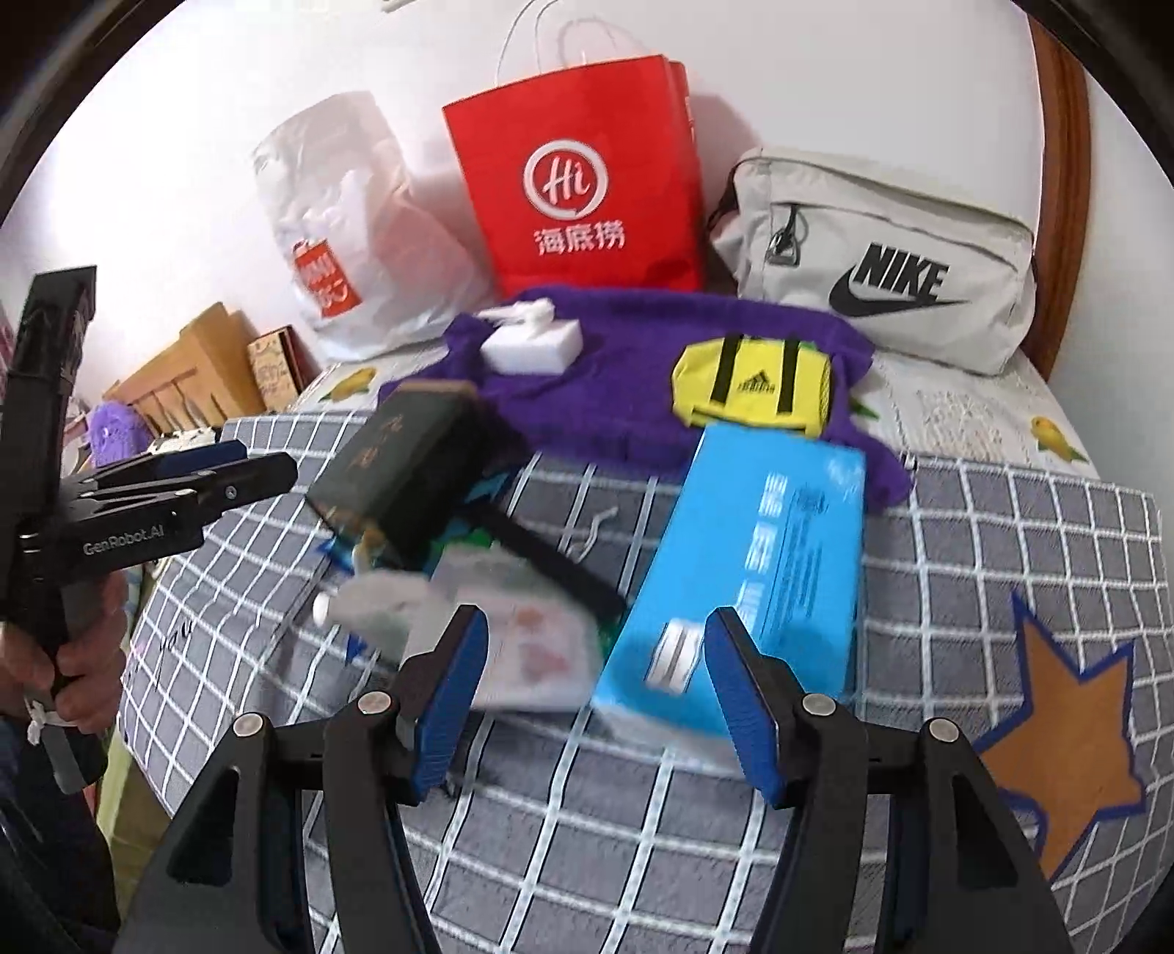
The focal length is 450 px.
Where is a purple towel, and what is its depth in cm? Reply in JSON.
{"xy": [632, 382], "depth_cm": 35.6}
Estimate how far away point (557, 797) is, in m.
0.168
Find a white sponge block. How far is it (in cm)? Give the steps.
Pixel: (533, 346)
Opposite edges: (480, 351), (582, 346)
Size in pixels = sqrt((582 - 480)^2 + (351 - 346)^2) = 102 px
Real size: about 9.2 cm
Distance = focal length * real size / size in pixels = 450 * 9.2 / 102 = 40.6 cm
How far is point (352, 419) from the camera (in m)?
0.382
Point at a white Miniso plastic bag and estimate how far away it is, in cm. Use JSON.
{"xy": [345, 243], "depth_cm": 35.8}
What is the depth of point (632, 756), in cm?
17.5
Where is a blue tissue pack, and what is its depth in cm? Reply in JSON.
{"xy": [749, 580], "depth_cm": 16.3}
